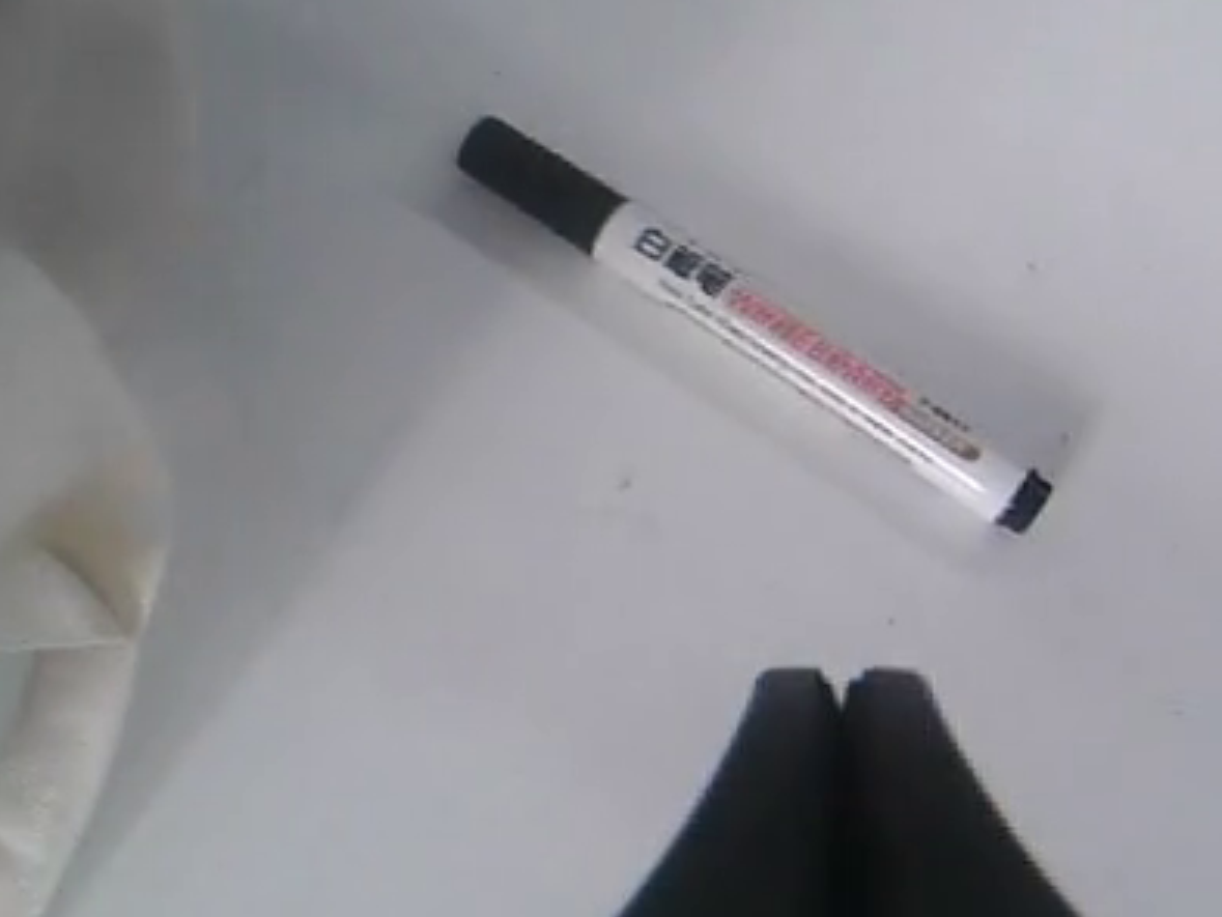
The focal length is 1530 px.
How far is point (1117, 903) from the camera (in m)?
0.28
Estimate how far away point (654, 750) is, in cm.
27.4
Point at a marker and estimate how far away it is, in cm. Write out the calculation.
Pixel: (676, 271)
Opposite edges: (469, 134), (1039, 512)
Span in the image = √((1039 - 469)² + (512 - 134)²) = 684 px
Real span ≈ 13.9 cm
Depth = focal length · real span / span in the image = 1530 · 13.9 / 684 = 31.1 cm
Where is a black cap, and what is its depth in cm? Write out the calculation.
Pixel: (523, 172)
Opposite edges: (467, 135), (605, 225)
Span in the image = √((605 - 467)² + (225 - 135)²) = 165 px
Real span ≈ 3.5 cm
Depth = focal length · real span / span in the image = 1530 · 3.5 / 165 = 32.5 cm
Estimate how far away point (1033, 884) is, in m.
0.09
